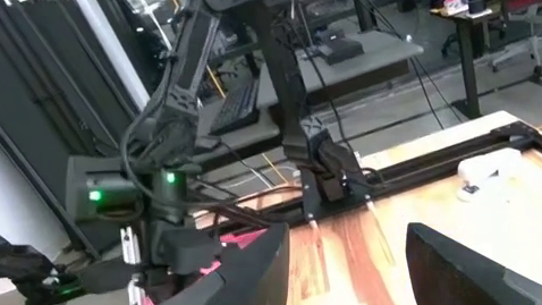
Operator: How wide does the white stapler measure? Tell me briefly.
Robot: 5.7 cm wide.
